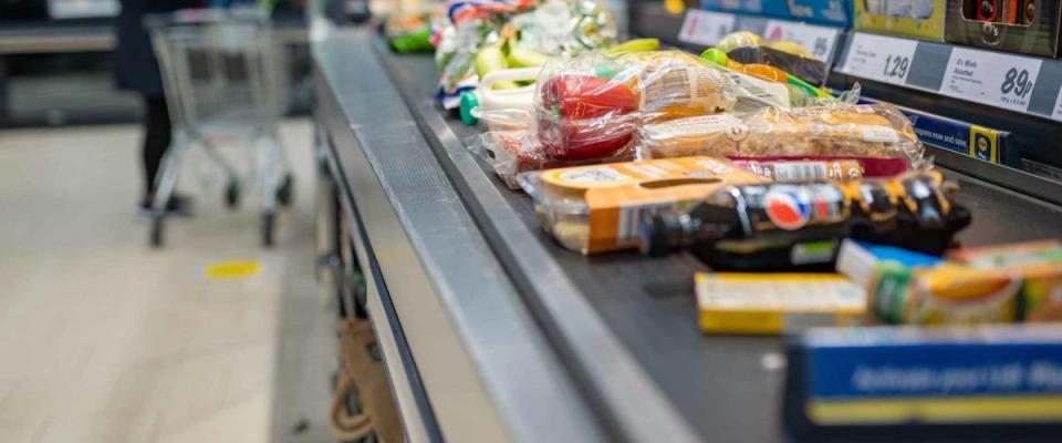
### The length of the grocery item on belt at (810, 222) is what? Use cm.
29.5cm

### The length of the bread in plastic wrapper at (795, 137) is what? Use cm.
29.9cm

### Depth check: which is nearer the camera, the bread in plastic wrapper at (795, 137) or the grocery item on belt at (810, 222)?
The grocery item on belt

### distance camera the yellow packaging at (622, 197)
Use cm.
146.6cm

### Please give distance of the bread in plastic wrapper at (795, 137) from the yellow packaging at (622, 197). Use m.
0.257m

